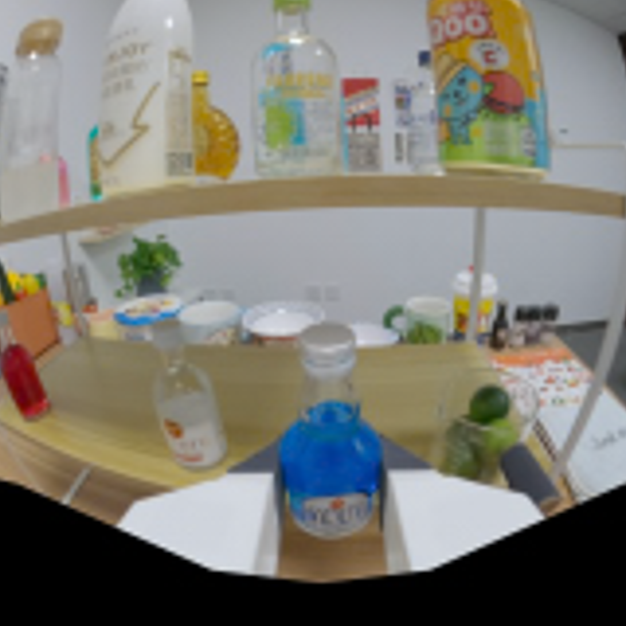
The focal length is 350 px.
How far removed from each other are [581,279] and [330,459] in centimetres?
264.8

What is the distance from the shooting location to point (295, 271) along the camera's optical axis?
205.3 centimetres

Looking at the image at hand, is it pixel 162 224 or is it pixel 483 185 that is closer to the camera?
pixel 483 185

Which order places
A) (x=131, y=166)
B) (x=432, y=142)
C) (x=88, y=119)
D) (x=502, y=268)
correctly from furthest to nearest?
(x=502, y=268) → (x=88, y=119) → (x=432, y=142) → (x=131, y=166)

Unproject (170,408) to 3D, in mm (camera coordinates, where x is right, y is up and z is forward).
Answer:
(-80, -56, 176)

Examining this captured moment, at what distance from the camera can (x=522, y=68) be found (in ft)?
0.297

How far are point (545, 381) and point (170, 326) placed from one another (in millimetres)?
588

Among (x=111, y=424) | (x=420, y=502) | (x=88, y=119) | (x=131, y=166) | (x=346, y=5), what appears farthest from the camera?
(x=346, y=5)

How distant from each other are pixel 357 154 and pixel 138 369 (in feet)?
5.819

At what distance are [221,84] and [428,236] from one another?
1556 mm

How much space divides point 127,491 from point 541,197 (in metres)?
0.477

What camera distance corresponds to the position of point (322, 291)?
2.086 metres

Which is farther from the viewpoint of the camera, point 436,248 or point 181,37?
point 436,248

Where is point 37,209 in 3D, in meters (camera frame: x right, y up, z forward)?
(-0.169, 0.057, 0.148)

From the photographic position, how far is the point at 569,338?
1.998 meters

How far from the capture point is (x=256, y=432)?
0.235m

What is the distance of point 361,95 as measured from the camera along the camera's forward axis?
161.5 cm

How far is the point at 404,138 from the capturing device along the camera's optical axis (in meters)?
1.694

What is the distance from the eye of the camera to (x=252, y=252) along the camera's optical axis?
6.655 feet

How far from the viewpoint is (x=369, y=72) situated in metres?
1.560

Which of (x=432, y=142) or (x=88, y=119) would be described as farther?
(x=88, y=119)

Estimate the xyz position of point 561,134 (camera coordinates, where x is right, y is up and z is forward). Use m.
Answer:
(1.624, 1.106, 1.541)

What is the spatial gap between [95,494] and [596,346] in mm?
2745
